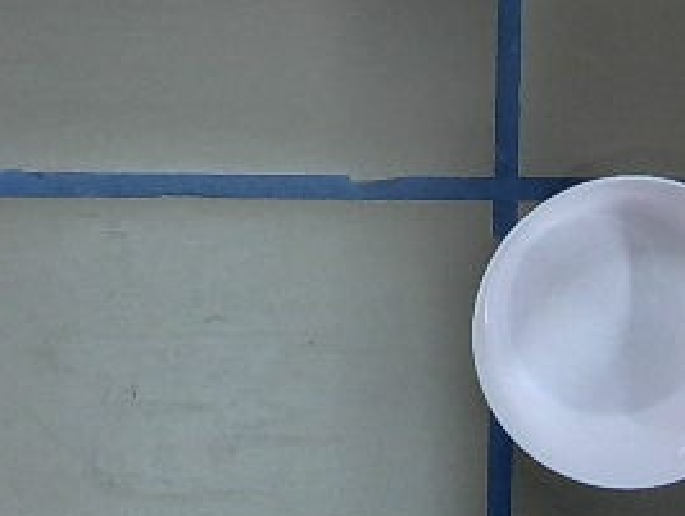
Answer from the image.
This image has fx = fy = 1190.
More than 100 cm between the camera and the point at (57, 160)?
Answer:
nope
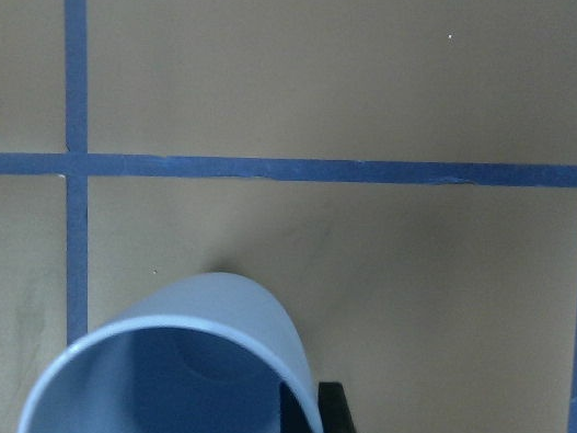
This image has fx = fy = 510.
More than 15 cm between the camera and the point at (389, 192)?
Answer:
yep
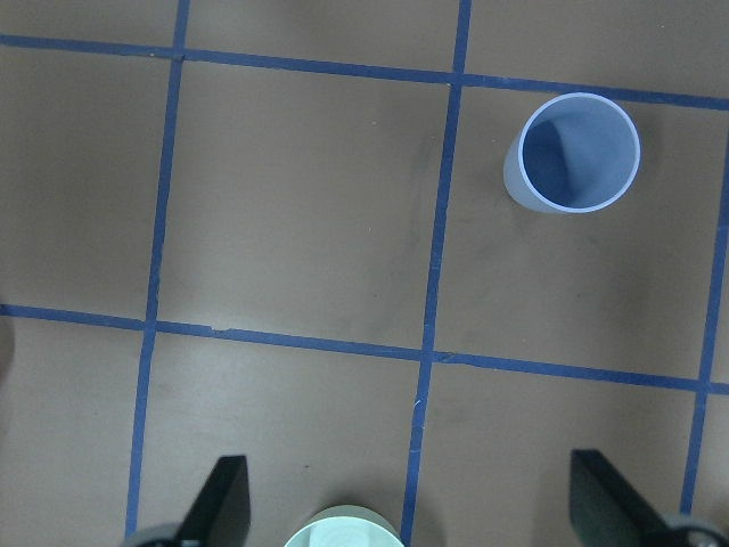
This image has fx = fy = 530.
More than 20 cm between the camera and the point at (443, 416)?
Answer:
yep
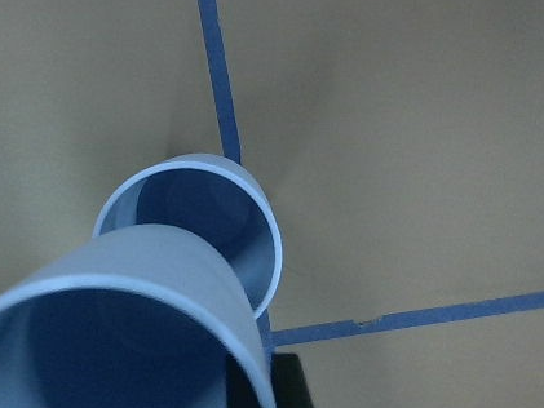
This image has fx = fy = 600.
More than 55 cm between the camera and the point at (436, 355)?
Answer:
nope
